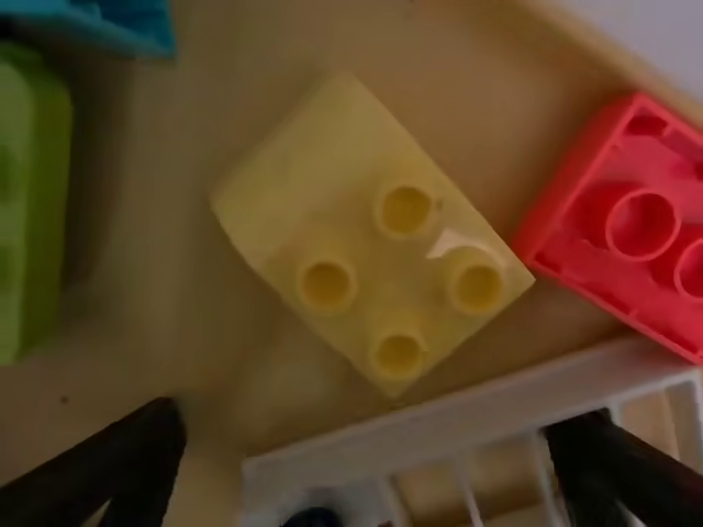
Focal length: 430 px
What depth would a depth sensor at the camera report for the pale yellow block located at (337, 209)? -> ~73 millimeters
What would you say the width of the pale yellow block located at (337, 209) is? -> ~33 millimeters
If I drew a straight line from the red block located at (613, 230) to the pale yellow block located at (337, 209), how long would it be? -> ~52 millimeters
How long would the pale yellow block located at (337, 209) be if I held it up to a ruler? -> ~50 millimeters
